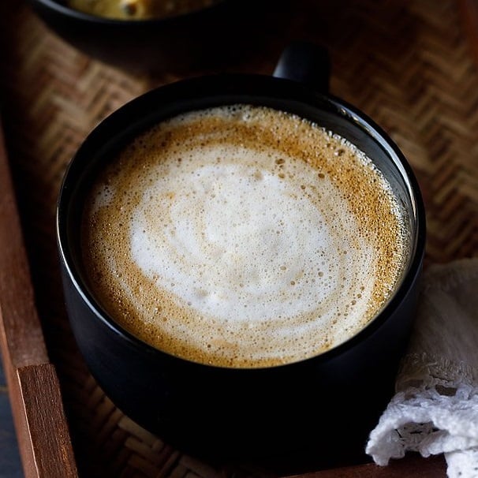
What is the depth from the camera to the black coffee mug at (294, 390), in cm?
37.5
